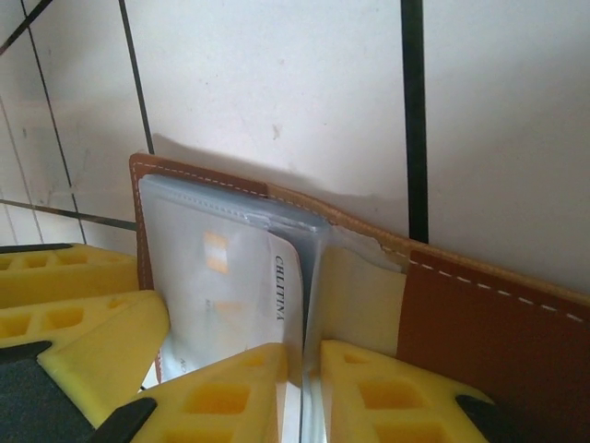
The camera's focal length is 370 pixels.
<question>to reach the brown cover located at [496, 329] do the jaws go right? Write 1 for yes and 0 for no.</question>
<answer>1</answer>
